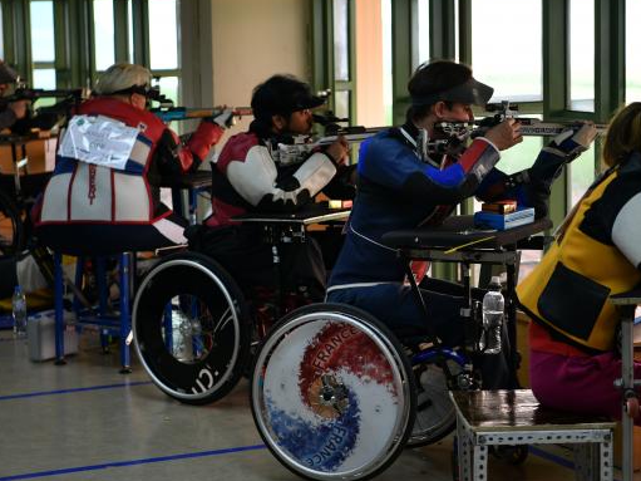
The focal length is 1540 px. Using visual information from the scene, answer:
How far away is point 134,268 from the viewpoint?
6.61m

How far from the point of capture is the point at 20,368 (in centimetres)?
650

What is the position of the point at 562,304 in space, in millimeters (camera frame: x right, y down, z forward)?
(581, 153, 3681)

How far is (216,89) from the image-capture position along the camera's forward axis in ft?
30.0

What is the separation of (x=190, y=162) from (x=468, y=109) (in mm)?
2297

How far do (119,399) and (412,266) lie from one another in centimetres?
164

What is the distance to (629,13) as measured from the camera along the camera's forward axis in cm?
568

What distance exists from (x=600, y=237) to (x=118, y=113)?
3.13m

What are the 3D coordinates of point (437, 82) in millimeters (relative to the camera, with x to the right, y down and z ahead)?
(340, -461, 4485)

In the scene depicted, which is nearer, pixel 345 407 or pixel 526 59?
pixel 345 407

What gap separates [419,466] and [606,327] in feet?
3.98

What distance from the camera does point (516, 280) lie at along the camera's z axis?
4436 millimetres

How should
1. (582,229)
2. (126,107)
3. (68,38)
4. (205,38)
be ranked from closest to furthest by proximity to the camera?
(582,229) < (126,107) < (205,38) < (68,38)

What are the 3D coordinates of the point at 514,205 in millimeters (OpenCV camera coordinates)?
(567, -102, 4480)

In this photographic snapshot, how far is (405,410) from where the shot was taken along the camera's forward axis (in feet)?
13.8

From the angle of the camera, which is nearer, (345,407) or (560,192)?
(345,407)

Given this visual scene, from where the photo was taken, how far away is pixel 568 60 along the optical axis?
20.7 feet

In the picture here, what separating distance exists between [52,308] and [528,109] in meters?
2.46

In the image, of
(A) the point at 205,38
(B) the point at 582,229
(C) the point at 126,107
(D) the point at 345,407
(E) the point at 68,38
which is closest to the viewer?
(B) the point at 582,229

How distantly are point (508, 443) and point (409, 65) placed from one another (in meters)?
4.41

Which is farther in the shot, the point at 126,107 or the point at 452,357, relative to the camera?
the point at 126,107

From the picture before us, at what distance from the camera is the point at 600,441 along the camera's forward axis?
11.6 feet

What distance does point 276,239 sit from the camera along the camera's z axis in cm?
540
